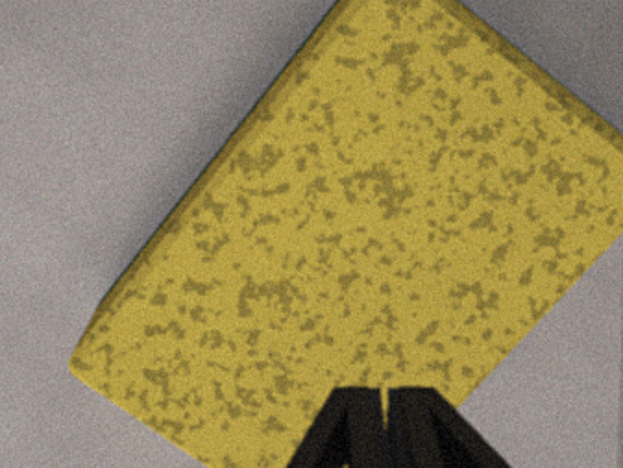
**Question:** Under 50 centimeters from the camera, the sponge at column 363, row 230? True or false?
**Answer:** true

